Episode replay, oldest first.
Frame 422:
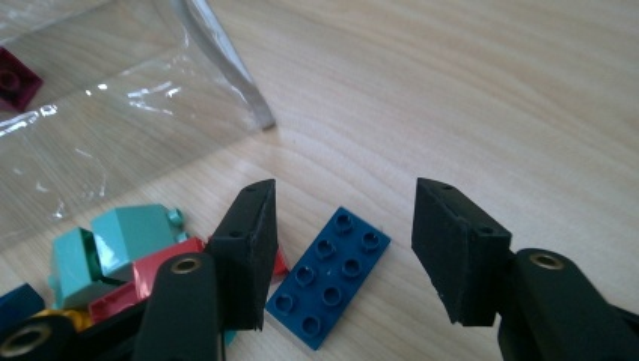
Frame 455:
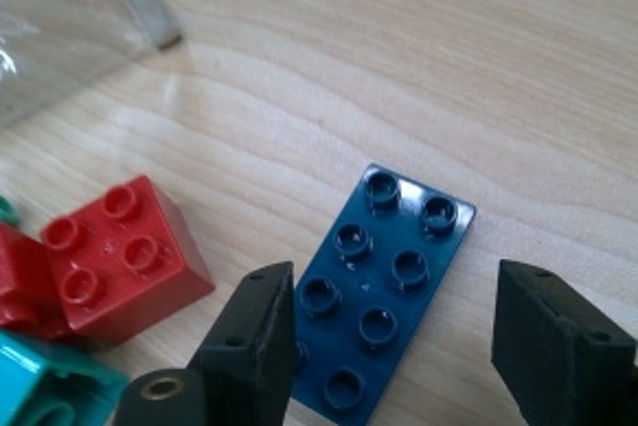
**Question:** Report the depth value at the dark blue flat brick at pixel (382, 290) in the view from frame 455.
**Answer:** 11.9 centimeters

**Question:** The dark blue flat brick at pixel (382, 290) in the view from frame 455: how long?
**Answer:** 6.3 centimeters

